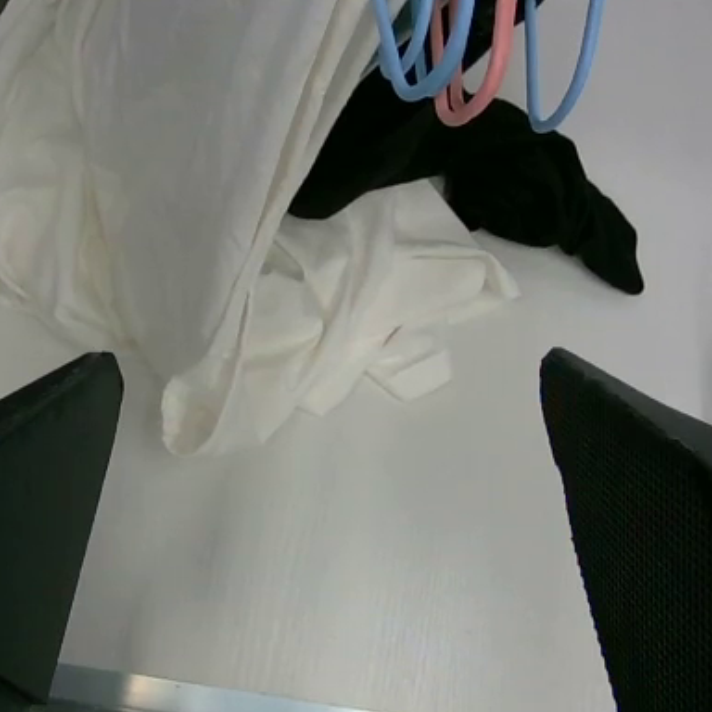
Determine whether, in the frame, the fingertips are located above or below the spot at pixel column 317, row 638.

above

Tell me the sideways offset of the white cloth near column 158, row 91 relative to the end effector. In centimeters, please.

left: 8.2 cm

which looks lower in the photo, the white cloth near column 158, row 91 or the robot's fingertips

the robot's fingertips

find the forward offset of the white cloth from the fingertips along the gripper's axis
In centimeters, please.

approximately 21.5 cm

